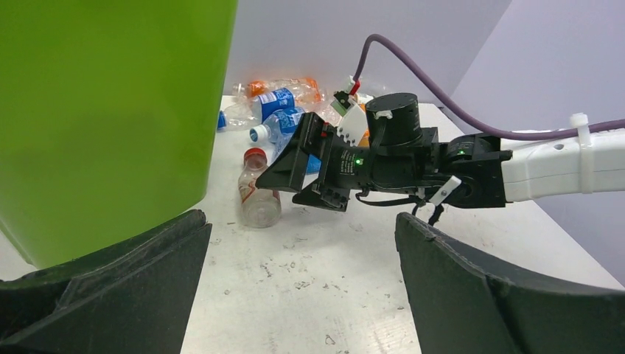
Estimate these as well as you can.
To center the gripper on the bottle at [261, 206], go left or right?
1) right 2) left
2)

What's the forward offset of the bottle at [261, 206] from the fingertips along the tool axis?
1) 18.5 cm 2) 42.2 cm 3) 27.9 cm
1)

